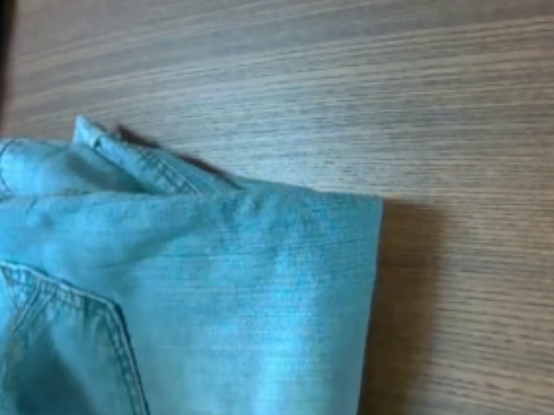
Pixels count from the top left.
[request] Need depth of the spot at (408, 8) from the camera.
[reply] 276 mm.
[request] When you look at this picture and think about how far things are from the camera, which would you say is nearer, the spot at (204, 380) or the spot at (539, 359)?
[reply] The spot at (539, 359).
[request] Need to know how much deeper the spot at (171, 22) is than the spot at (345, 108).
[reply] 65 mm.
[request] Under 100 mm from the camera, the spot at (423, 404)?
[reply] No.
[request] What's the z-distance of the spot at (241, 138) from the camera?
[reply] 322 mm.
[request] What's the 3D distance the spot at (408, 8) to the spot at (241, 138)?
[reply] 101 mm.
